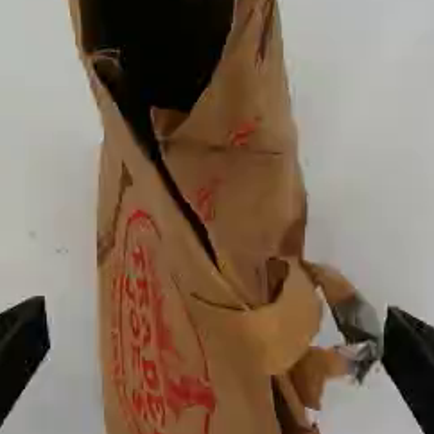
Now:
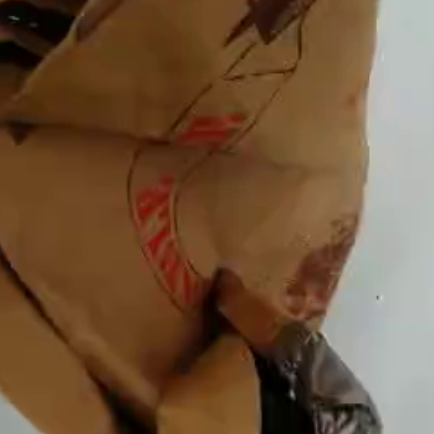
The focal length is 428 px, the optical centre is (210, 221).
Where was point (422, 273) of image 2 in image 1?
out of view
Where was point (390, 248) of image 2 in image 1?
out of view
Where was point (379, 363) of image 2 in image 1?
out of view
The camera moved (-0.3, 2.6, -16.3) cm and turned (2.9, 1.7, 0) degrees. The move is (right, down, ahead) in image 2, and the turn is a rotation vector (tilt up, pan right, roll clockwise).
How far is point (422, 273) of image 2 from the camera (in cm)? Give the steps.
Match in image 1: out of view, so can't triangulate
Depth by eye ≈ 64.4 cm
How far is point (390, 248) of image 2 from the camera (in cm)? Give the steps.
Match in image 1: out of view, so can't triangulate
Depth by eye ≈ 63.9 cm
